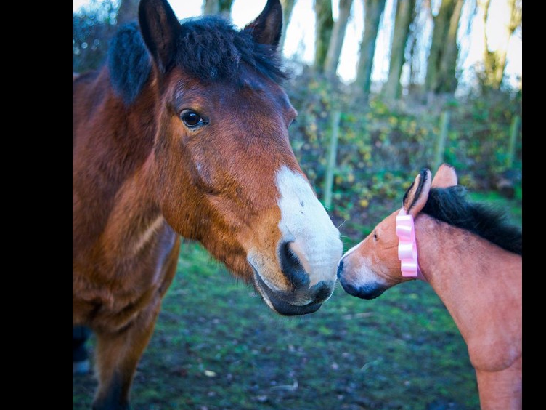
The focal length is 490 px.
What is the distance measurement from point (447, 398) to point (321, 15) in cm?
544

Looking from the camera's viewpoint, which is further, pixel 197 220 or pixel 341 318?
pixel 341 318

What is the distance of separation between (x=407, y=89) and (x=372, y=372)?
24.3 feet

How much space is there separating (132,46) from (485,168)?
332 inches

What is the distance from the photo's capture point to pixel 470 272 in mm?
2019

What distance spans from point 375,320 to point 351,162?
3.65 m

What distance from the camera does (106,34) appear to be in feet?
13.4

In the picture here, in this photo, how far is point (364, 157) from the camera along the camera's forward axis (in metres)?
8.13

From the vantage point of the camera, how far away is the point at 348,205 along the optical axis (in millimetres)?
7420

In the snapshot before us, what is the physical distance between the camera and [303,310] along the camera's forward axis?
1647 millimetres

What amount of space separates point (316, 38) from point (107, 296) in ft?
21.9

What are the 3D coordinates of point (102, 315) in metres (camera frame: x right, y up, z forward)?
(-0.91, -0.59, 2.65)

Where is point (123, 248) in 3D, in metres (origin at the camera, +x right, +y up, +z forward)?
(-0.74, -0.22, 2.46)

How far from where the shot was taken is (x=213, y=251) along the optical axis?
195 cm

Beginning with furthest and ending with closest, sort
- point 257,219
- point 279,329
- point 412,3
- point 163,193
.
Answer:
point 412,3
point 279,329
point 163,193
point 257,219

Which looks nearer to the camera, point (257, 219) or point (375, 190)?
point (257, 219)

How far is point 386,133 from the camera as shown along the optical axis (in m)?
8.32

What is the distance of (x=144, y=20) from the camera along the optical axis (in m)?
1.93

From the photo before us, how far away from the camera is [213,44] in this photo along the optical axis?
6.38 feet

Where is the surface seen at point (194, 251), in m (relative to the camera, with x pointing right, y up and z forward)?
(-1.00, -0.60, 6.29)

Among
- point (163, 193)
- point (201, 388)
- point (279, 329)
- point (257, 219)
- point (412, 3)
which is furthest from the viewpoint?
point (412, 3)

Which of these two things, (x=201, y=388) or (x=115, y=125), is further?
(x=201, y=388)

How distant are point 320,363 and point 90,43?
3377mm
